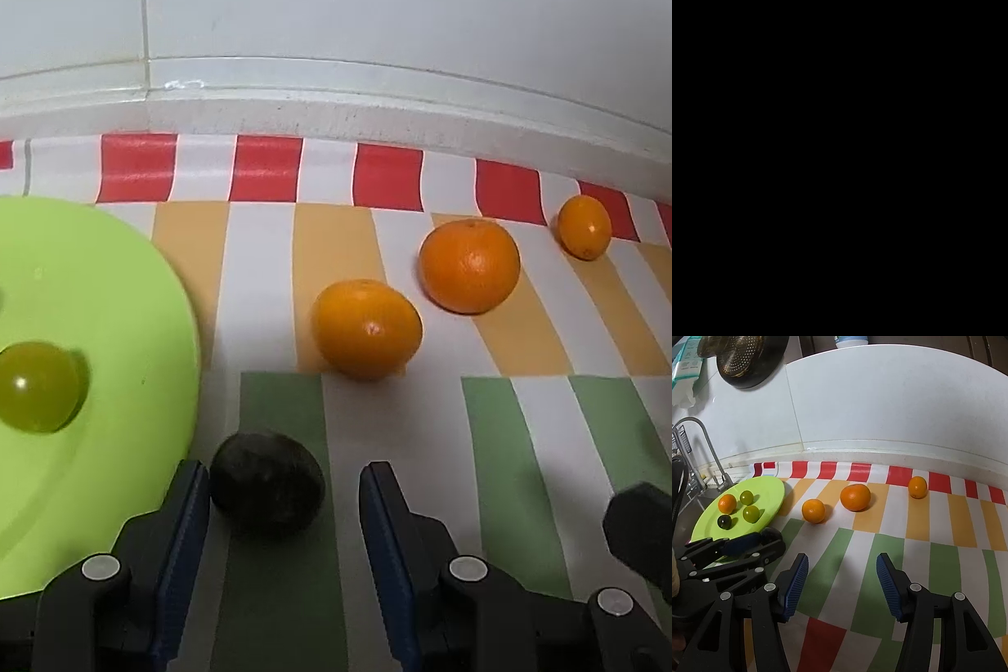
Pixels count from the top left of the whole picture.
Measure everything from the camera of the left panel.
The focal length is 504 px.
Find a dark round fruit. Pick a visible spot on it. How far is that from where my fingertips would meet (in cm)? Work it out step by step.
Where the fingertips would meet: pixel (283, 479), depth ≈ 13.1 cm
Dark round fruit: pixel (266, 483), depth ≈ 11.6 cm
Ahead = object depth - fingertip depth = 11.6 - 13.1 = -1.5 cm
Right of the fingertips ≈ -0.4 cm
Down from the fingertips ≈ -0.3 cm
Total distance = sqrt(ahead^2 + right^2 + down^2) = sqrt((-1.5)^2 + (-0.4)^2 + (-0.3)^2) = 1.6 cm
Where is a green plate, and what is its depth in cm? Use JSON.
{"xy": [94, 282], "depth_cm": 17.7}
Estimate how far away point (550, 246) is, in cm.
23.8
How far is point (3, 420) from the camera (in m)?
0.133
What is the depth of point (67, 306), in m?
0.175
